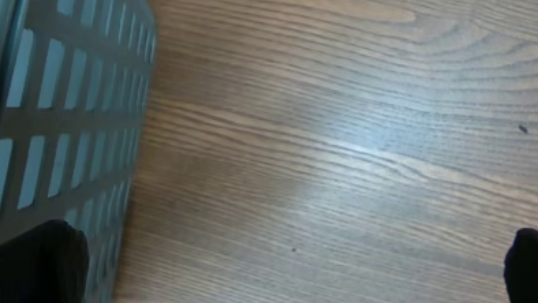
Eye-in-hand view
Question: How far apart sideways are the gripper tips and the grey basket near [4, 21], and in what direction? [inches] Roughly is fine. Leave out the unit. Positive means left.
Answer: 3

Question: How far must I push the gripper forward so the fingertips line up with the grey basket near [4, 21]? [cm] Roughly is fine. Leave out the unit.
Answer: 3

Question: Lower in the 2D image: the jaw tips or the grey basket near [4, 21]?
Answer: the jaw tips

